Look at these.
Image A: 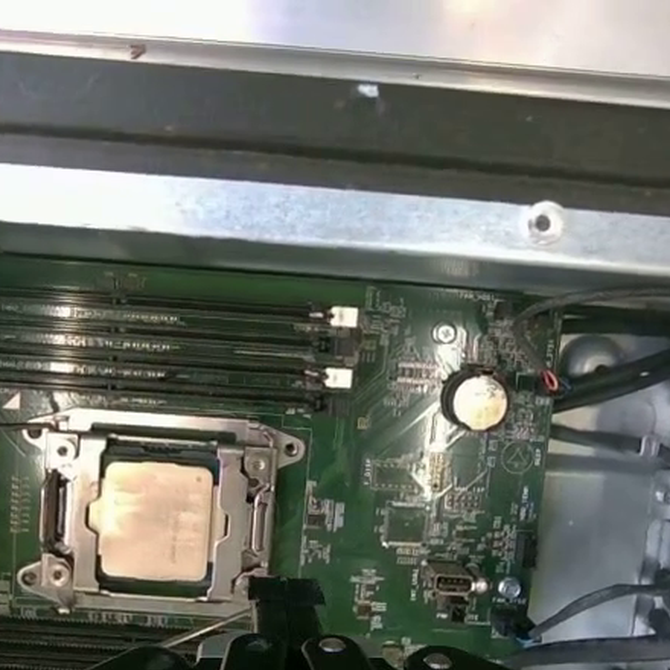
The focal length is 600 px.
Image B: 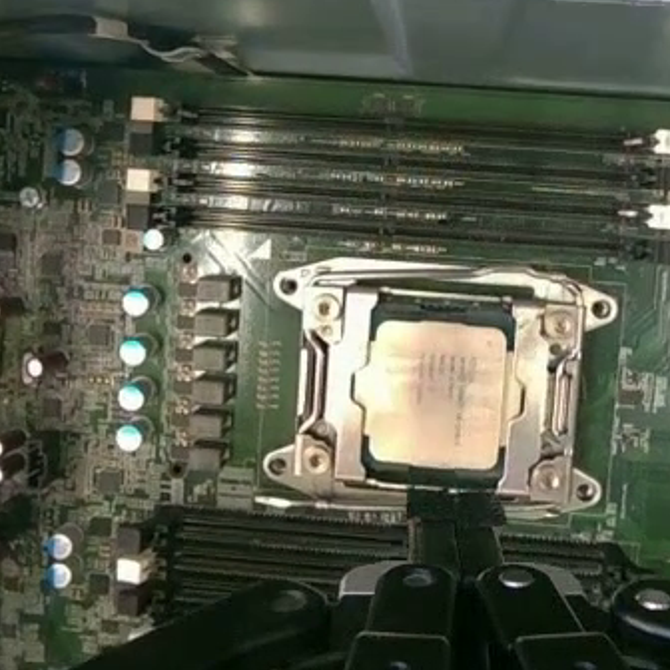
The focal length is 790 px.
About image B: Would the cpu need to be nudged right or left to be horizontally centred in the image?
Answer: left
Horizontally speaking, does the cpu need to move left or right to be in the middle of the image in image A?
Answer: right
